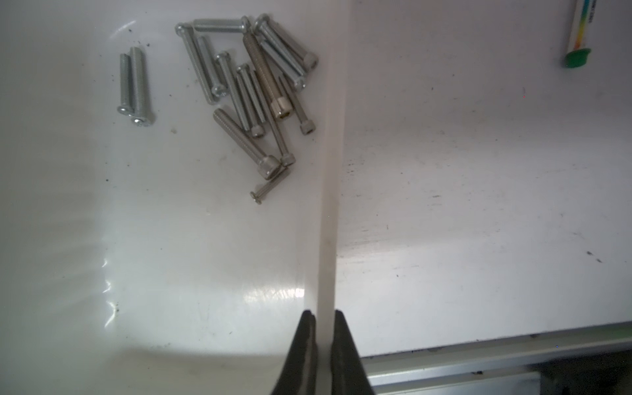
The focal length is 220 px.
Measured from the camera, the surface at (123, 310) is 14.9 centimeters away.
Between the surface at (251, 40) and the surface at (450, 167), the one that lies farther from the camera is the surface at (450, 167).
Relative to the camera, the surface at (327, 334) sits at a depth of 7.4 centimeters.
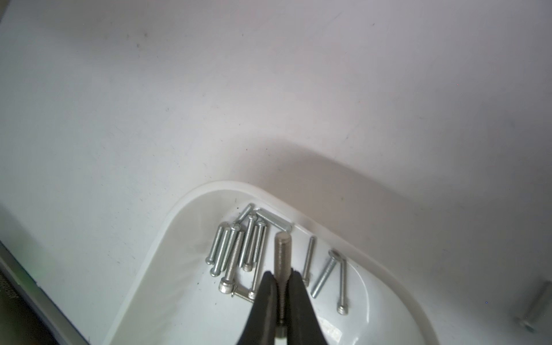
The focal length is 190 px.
Measured from the camera, the surface at (161, 74) is 21.0 centimeters away.
Between the surface at (152, 165) and the surface at (487, 113), the one that lies farther from the camera is the surface at (152, 165).
Relative to the camera, the surface at (59, 302) sits at a depth of 20.9 centimeters.
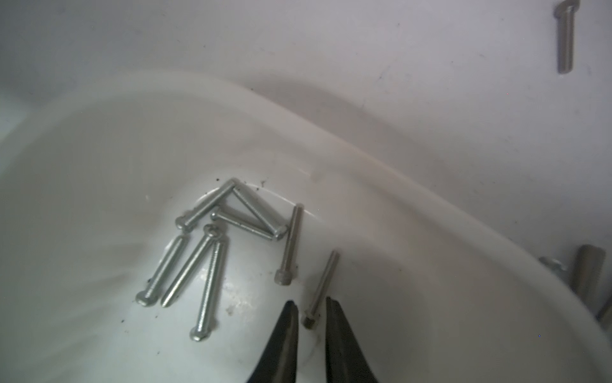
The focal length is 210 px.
Measured from the camera, the surface at (207, 212) is 10.5 centimeters away.
Relative to the camera, the surface at (553, 81) sits at a depth of 11.8 centimeters.
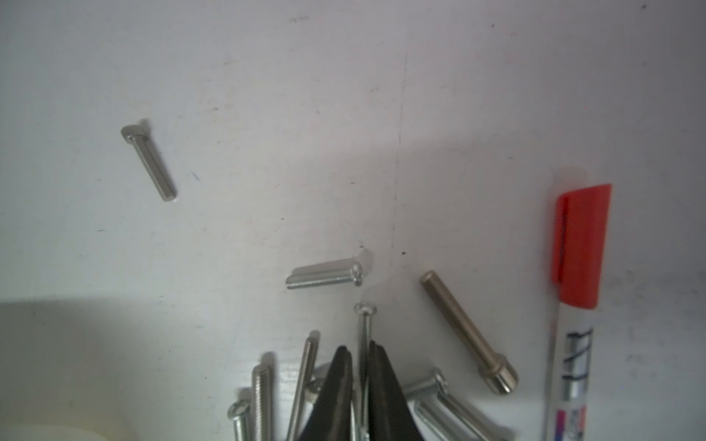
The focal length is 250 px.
Measured from the camera, the surface at (87, 188) is 12.2 centimeters away.
Relative to the camera, the surface at (449, 116) sits at a depth of 10.1 centimeters.
